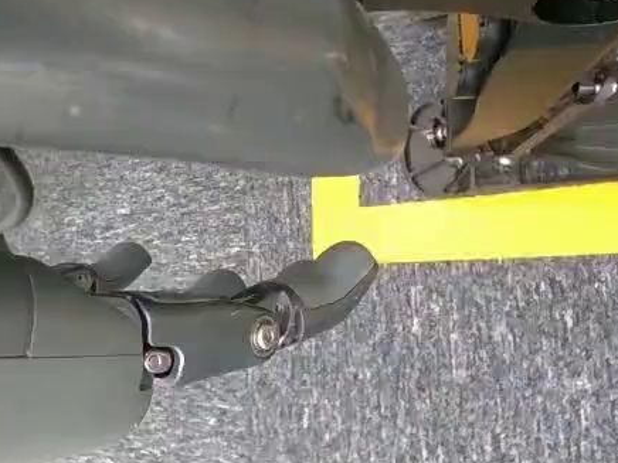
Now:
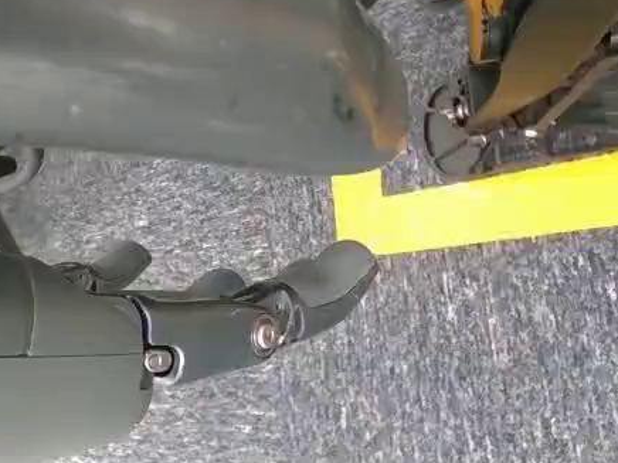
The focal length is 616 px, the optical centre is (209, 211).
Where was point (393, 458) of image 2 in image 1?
[349, 460]
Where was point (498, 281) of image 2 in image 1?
[462, 298]
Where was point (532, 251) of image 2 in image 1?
[497, 273]
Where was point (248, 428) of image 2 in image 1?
[213, 420]
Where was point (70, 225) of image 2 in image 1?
[51, 206]
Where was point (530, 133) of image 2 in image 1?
[504, 161]
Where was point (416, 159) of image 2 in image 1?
[394, 173]
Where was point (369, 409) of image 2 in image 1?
[330, 412]
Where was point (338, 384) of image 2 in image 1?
[302, 385]
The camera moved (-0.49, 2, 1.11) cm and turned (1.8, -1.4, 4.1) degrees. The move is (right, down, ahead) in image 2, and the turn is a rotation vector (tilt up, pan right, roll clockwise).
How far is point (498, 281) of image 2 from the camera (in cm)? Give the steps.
Same point in image 1: (462, 298)
Lens distortion: small
With the camera's turn undone = (462, 298) rotated by (-1.8, 1.4, -4.1) degrees = (487, 300)
Shift in y = 300 - 281 = 19 px
Pixels from centre = 300 - 211 = 89 px
Depth = (focal length × move down - pixels from centre × move ahead) / shift = (616 × 2 - 89 × 1.11) / 19 = (1232 - 98.79) / 19 = 1133.21 / 19 = 59.6 cm
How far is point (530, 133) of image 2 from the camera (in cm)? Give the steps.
Same point in image 1: (504, 161)
Lens distortion: small
With the camera's turn undone = (504, 161) rotated by (-1.8, 1.4, -4.1) degrees = (518, 158)
Shift in y = 158 - 133 = 25 px
Pixels from centre = 158 - 211 = -53 px
Depth = (focal length × move down - pixels from centre × move ahead) / shift = (616 × 2 - (-53) × 1.11) / 25 = (1232 - (-58.83)) / 25 = 1290.83 / 25 = 51.6 cm
